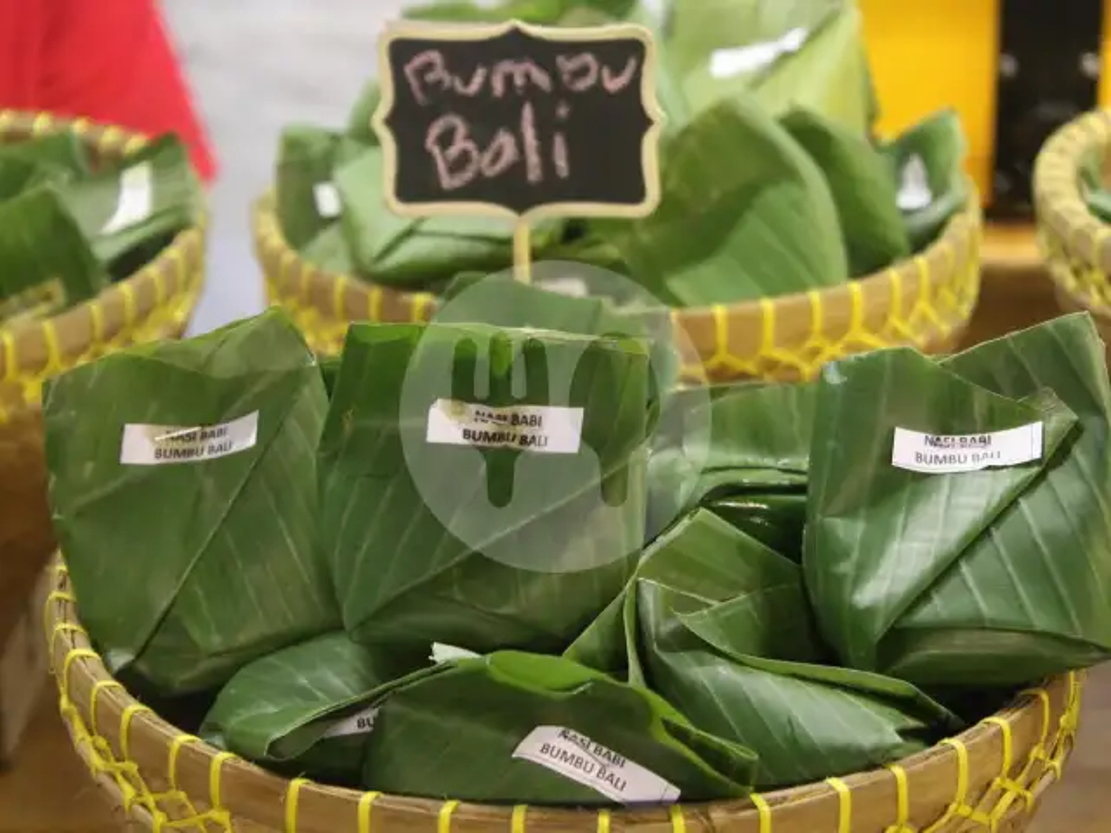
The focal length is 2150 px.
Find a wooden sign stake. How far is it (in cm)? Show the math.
Location: (518, 122)
Opposite edges: (375, 115), (657, 132)
Apparent span = sqrt((657 - 375)^2 + (132 - 115)^2) = 283 px
True span ≈ 11.8 cm
Distance = focal length * true span / apparent span = 2150 * 11.8 / 283 = 89.6 cm
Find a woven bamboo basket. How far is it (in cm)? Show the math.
Location: (712, 330)
Opposite edges: (269, 299), (967, 314)
Apparent span = sqrt((967 - 269)^2 + (314 - 299)^2) = 698 px
True span ≈ 31.5 cm
Distance = focal length * true span / apparent span = 2150 * 31.5 / 698 = 97.0 cm
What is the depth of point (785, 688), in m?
0.74
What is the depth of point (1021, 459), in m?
0.77
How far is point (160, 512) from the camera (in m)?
0.81
